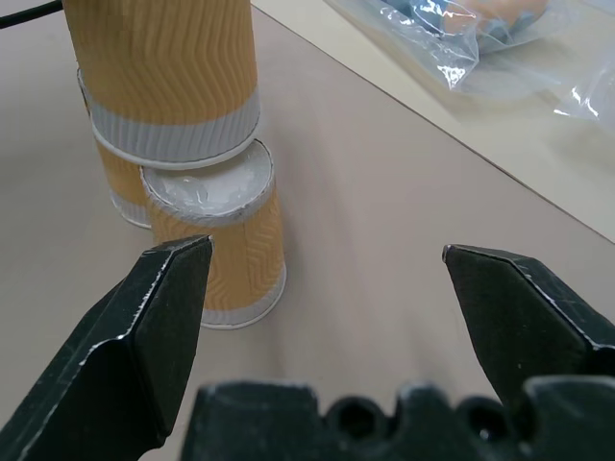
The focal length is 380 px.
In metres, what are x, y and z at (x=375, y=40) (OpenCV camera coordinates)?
(0.077, -0.202, 0.401)

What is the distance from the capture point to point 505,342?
3.01 inches

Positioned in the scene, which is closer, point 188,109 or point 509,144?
point 188,109

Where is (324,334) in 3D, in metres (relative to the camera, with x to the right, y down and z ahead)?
(0.012, 0.056, 0.203)

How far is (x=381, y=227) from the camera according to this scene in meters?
0.25

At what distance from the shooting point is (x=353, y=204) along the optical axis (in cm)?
26.4

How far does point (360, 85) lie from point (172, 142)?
26.5cm

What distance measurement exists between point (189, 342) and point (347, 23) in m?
0.44

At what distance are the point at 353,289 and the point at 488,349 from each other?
0.458ft

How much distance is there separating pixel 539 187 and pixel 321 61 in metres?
0.23

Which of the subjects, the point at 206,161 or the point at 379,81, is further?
the point at 379,81

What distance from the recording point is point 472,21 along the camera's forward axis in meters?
0.37

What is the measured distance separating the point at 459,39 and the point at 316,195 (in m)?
0.24

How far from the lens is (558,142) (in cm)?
33.3

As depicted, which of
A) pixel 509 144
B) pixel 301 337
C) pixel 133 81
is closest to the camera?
pixel 133 81

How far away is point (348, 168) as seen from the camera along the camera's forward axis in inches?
11.34

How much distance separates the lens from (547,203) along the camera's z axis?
28.6 cm

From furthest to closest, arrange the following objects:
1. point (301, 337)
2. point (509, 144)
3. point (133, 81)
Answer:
point (509, 144) > point (301, 337) > point (133, 81)

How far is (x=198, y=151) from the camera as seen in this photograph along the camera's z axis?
0.15 meters

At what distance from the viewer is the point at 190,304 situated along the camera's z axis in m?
0.08

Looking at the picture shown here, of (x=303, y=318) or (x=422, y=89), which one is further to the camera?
(x=422, y=89)

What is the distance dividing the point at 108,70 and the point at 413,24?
1.164 ft

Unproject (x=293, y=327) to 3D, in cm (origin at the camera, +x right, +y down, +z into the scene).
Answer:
(-0.5, 5.3, 20.4)
